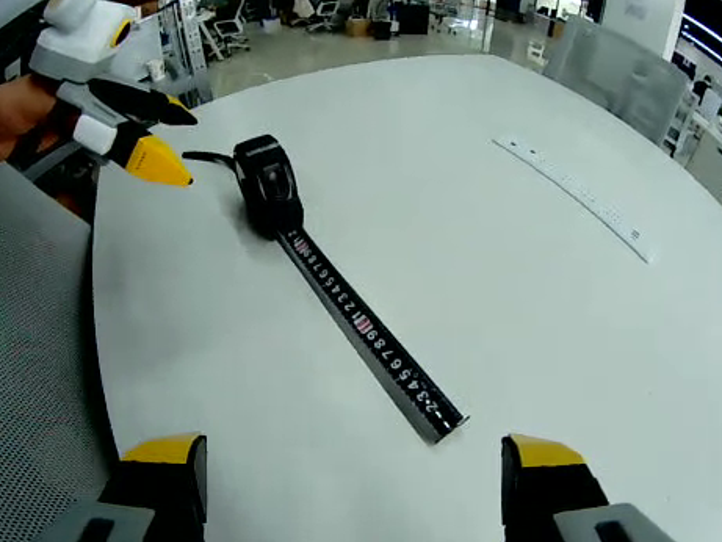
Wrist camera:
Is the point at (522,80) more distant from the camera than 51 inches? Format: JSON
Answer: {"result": false}
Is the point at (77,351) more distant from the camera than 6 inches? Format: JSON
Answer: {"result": true}
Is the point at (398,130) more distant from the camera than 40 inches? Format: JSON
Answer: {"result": false}
